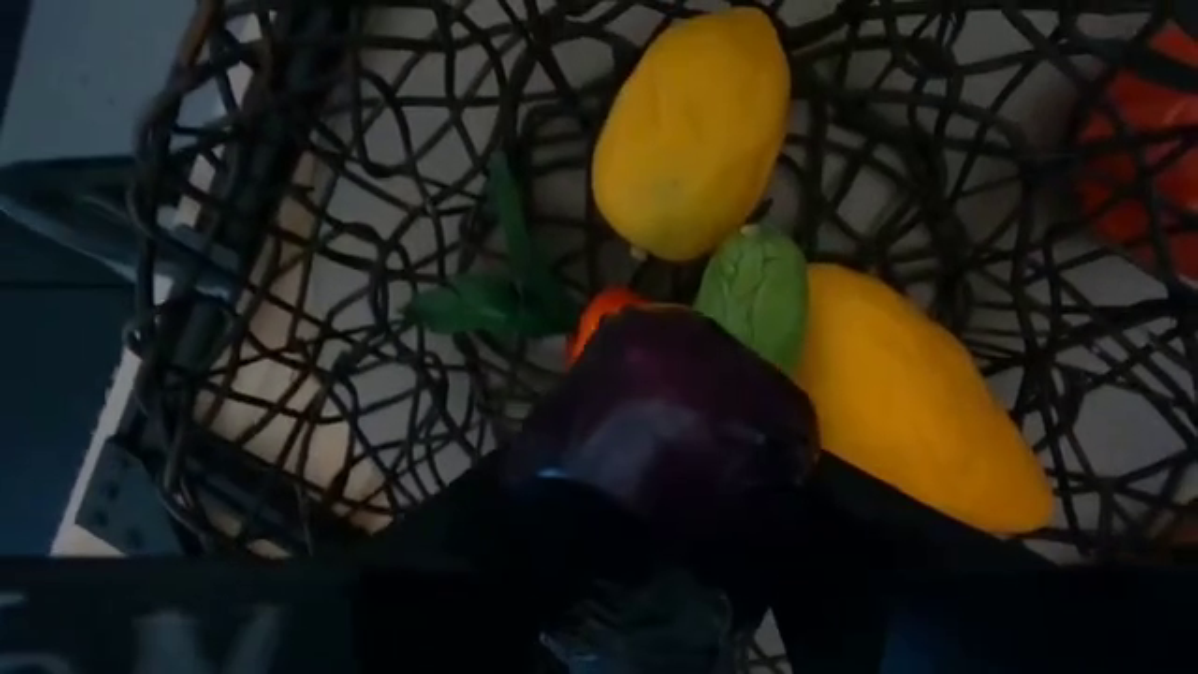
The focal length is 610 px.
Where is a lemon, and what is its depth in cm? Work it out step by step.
Position in the image: (693, 128)
Edges: (616, 96), (776, 160)
Span in pixels = sqrt((776 - 616)**2 + (160 - 96)**2) = 172 px
Actual span ~ 5.1 cm
Distance = focal length * actual span / span in pixels = 610 * 5.1 / 172 = 18.1 cm
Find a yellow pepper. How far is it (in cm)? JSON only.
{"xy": [916, 405], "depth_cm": 18.4}
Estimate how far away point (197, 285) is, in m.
0.25
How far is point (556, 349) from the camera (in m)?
0.26
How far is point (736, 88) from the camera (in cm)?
17.0
